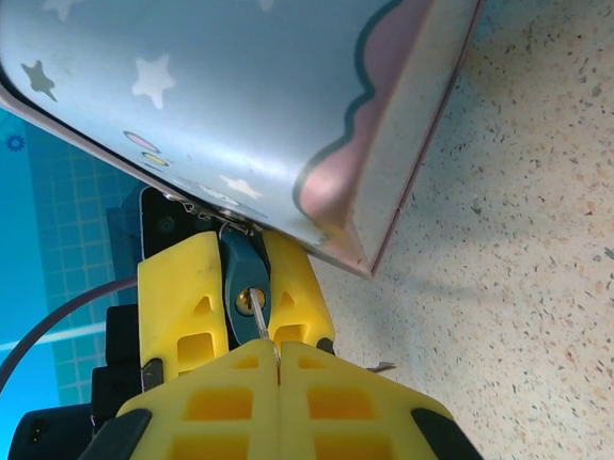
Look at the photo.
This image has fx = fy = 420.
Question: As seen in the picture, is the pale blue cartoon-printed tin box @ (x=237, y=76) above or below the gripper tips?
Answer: In the picture, the pale blue cartoon-printed tin box @ (x=237, y=76) is above the gripper tips.

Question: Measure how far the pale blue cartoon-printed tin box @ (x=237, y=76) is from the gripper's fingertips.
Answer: 6.7 centimetres in a straight line.

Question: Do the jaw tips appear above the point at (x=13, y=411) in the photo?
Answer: Yes.

